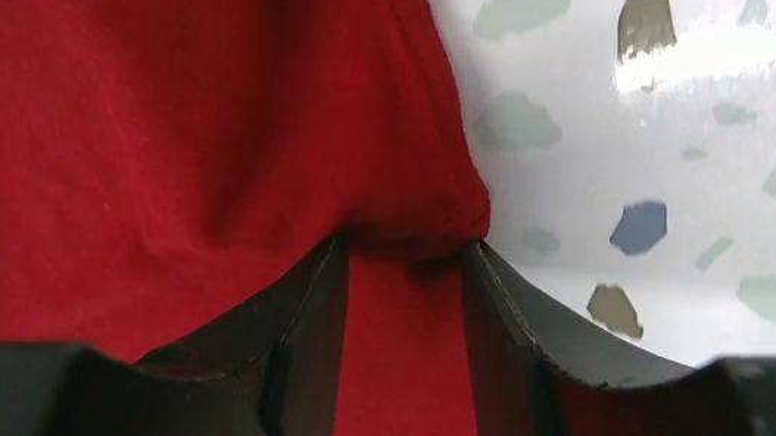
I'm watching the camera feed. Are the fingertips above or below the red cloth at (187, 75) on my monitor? Below.
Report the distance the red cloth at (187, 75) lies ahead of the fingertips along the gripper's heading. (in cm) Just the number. 1.9
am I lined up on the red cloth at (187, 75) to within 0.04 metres No.
